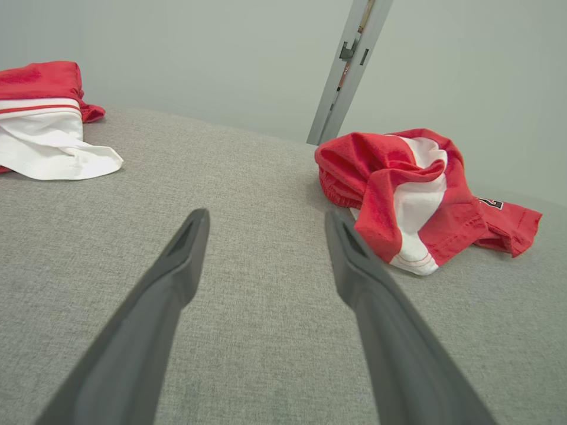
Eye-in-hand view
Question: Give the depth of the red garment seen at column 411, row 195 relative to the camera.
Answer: 25.0 centimeters

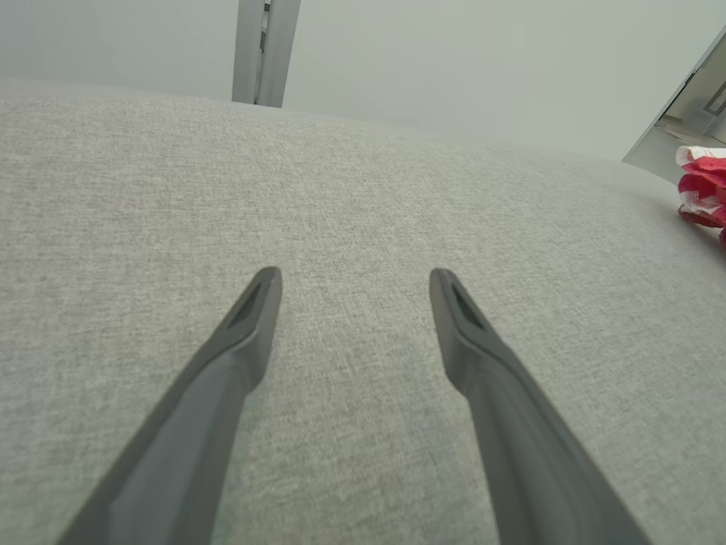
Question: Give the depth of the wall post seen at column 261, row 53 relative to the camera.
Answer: 49.5 centimeters

